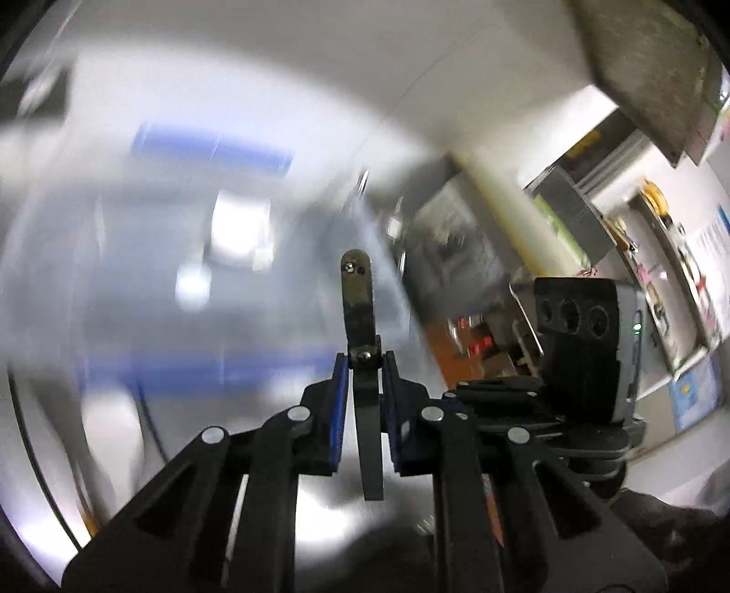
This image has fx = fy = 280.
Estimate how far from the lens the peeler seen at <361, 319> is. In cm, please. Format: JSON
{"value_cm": 12.0}
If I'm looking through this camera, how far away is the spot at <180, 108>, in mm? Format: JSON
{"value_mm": 255}
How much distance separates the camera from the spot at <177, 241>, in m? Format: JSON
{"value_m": 0.322}
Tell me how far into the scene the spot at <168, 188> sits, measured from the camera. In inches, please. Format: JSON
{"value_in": 13.4}
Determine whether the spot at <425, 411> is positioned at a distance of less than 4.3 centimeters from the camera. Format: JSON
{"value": false}
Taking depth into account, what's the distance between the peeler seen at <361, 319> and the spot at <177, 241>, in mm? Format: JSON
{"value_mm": 338}
